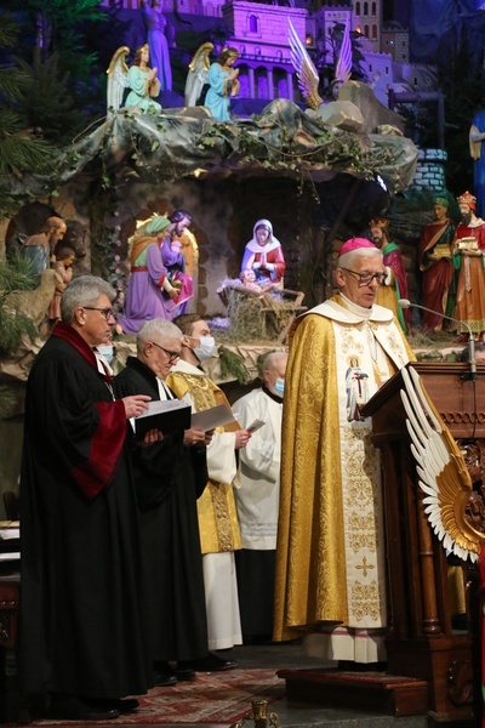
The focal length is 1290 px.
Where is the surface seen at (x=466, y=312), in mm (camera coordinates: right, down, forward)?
(3164, -729, 18203)

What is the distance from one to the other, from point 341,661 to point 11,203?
6.39m

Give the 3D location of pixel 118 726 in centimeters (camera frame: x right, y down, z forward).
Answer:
(-50, 145, 517)

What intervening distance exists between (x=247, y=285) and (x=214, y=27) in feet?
52.5

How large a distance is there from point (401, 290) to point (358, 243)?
12.3 m

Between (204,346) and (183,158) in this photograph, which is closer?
(204,346)

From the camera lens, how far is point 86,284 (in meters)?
5.75

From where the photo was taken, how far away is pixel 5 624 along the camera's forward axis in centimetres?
574

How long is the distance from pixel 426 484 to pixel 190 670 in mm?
2484

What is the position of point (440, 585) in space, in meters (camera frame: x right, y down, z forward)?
(0.79, 0.88, 5.10)

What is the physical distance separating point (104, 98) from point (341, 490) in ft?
59.0

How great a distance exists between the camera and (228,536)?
783 centimetres

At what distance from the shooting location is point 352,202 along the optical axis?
60.5ft

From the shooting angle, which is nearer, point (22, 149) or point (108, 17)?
point (22, 149)

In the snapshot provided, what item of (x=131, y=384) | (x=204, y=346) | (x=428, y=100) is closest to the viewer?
(x=131, y=384)

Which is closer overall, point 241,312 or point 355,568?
point 355,568

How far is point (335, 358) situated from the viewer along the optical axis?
6.00 metres

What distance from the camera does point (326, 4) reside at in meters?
33.6

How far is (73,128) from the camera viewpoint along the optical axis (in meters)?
18.8

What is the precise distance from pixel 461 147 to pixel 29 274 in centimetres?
1378

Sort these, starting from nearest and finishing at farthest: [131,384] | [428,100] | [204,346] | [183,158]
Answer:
[131,384] < [204,346] < [183,158] < [428,100]

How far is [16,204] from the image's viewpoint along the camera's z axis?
13961 millimetres

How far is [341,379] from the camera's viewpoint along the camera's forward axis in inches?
235
